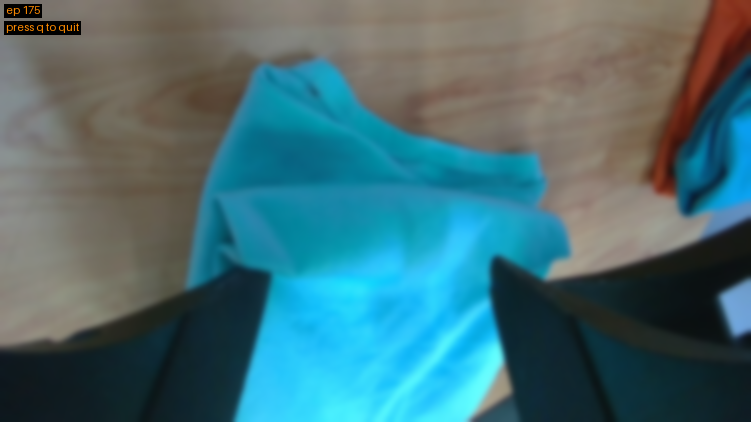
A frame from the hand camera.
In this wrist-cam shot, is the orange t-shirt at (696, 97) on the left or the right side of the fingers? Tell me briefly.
It's right for the orange t-shirt at (696, 97).
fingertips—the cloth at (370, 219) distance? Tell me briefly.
0.018m in a straight line.
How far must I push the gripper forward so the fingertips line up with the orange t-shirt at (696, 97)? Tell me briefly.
Approximately 0.216m.
